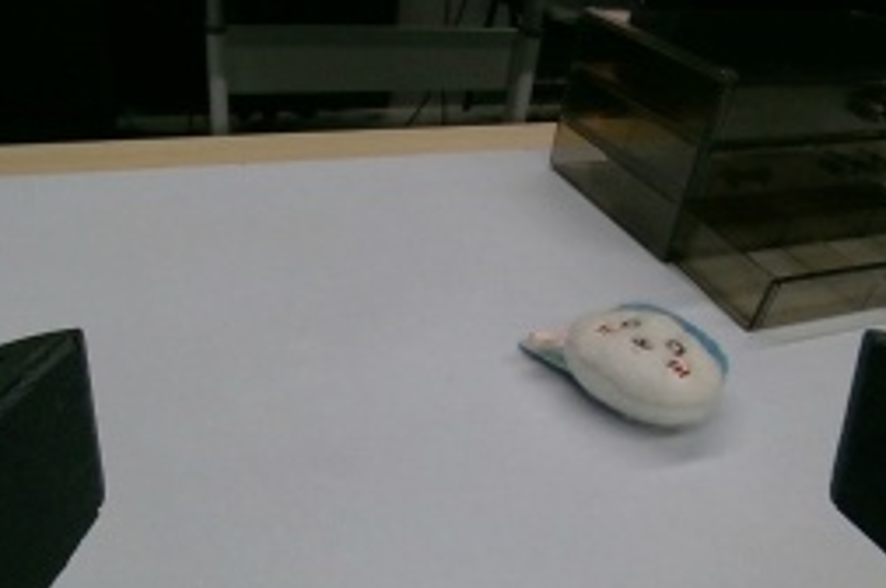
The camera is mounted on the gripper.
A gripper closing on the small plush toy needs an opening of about 6.3 cm.
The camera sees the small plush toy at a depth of 29.8 cm.
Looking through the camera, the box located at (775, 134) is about 39.5 cm away.
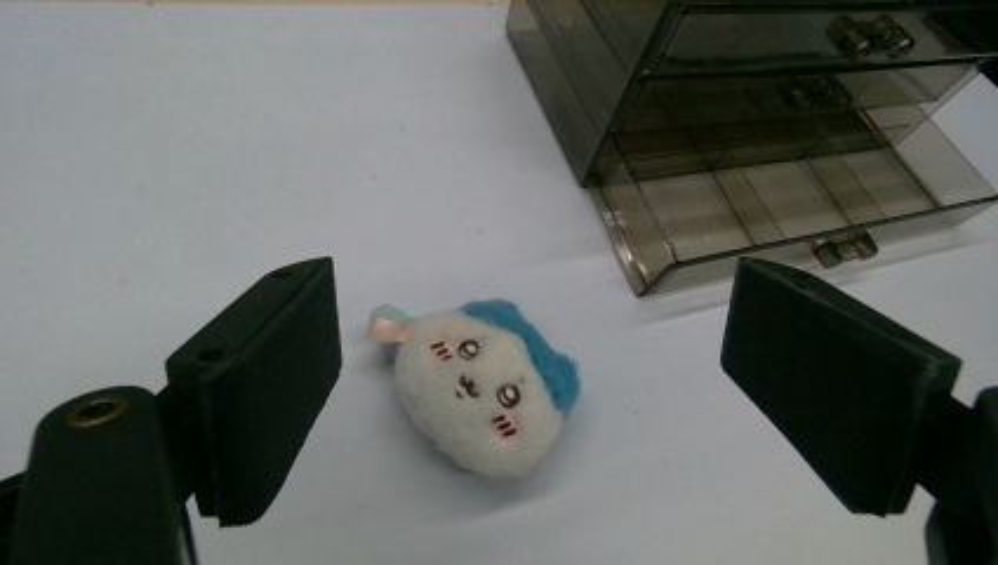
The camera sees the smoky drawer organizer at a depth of 25.0 cm.
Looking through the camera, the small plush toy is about 16.8 cm away.
